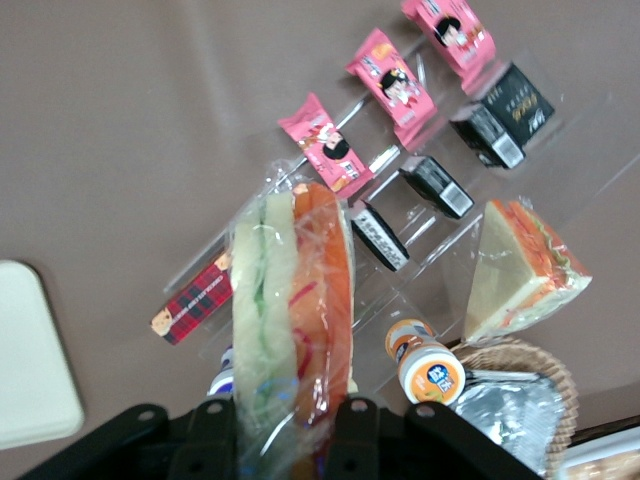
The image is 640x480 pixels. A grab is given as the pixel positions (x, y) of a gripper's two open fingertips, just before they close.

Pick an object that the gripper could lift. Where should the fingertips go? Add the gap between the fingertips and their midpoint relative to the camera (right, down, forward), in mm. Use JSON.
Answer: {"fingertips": [[368, 113], [410, 66]], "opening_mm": 75, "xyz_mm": [79, -184, 469]}

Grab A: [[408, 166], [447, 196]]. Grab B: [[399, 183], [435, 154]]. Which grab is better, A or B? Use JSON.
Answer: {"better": "B", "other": "too_narrow"}

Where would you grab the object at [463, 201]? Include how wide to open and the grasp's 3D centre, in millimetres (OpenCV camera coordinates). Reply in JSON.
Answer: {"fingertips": [[415, 203], [449, 169]], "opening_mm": 51, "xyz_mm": [117, -59, 420]}

